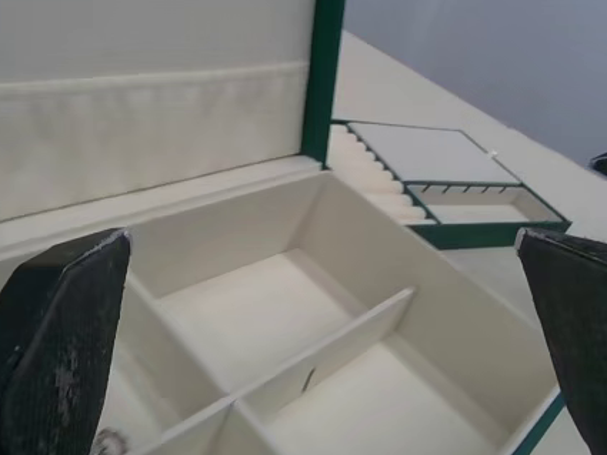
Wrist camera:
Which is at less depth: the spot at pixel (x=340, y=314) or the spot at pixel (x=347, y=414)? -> spot at pixel (x=347, y=414)
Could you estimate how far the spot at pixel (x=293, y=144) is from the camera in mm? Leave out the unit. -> 330
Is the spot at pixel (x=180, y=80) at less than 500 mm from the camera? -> Yes.
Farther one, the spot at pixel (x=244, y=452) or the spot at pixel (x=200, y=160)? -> spot at pixel (x=200, y=160)
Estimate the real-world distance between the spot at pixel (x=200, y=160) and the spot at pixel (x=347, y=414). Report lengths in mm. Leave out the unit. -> 141
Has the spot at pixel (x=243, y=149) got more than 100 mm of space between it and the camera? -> Yes.
